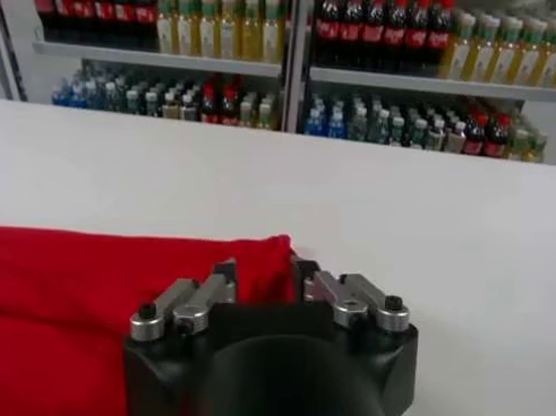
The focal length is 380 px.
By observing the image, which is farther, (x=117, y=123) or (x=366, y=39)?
(x=366, y=39)

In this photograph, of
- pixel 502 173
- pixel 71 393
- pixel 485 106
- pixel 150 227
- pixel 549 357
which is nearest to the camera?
pixel 71 393

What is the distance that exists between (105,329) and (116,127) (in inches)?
14.70

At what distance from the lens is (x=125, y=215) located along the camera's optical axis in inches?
14.54

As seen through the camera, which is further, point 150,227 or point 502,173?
point 502,173

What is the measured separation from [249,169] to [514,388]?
33.6 centimetres

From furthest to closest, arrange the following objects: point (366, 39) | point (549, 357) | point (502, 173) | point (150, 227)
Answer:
point (366, 39) > point (502, 173) > point (150, 227) > point (549, 357)

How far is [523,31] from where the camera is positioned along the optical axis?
3.953 ft

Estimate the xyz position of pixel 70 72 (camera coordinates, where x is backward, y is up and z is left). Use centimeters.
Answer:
(-166.5, 60.7, 93.2)

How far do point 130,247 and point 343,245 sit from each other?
193 millimetres

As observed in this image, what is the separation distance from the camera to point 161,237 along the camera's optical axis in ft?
1.10

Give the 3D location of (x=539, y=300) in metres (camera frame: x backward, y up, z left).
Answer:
(-0.316, -0.078, -0.220)

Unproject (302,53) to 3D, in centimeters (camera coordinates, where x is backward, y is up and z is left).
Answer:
(-117.6, 48.2, -7.7)

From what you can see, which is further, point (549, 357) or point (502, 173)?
point (502, 173)

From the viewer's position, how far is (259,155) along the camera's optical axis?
1.645ft

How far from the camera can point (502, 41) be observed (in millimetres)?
1218

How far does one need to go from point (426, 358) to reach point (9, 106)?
0.67 meters

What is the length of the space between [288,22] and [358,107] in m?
0.38

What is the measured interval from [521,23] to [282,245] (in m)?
1.31

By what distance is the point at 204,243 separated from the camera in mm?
332

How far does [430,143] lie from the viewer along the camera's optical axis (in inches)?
53.97

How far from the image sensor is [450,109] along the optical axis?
4.897 ft

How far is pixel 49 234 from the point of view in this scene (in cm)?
32.8
